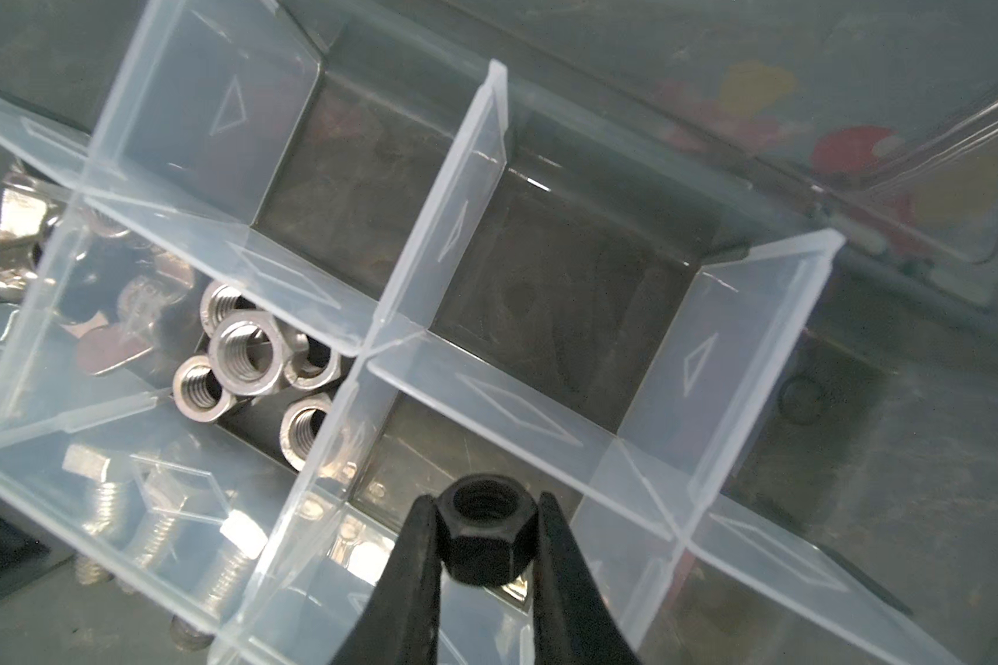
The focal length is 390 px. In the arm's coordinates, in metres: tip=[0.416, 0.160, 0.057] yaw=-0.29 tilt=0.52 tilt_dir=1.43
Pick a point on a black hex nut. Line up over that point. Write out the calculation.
Black hex nut: at (480, 541)
Spot straight below the gripper: (483, 523)
Offset right in the picture ≈ 0.001 m
Offset up in the picture ≈ 0.004 m
Picture right, in the arm's axes = (cos(yaw), sin(yaw)) = (cos(-0.29), sin(-0.29)) = (0.958, -0.286)
Picture up, in the arm's axes = (-sin(yaw), cos(yaw)) = (0.286, 0.958)
Move = offset right · picture right + offset up · picture up = 0.001 · (0.958, -0.286) + 0.004 · (0.286, 0.958) = (0.002, 0.004) m
New position = tip + move = (0.416, 0.160) + (0.002, 0.004) = (0.418, 0.164) m
Distance to move = √(0.002² + 0.004²) = 0.004 m
Lined up already (within 0.02 m)? 0.004 < 0.02, so yes
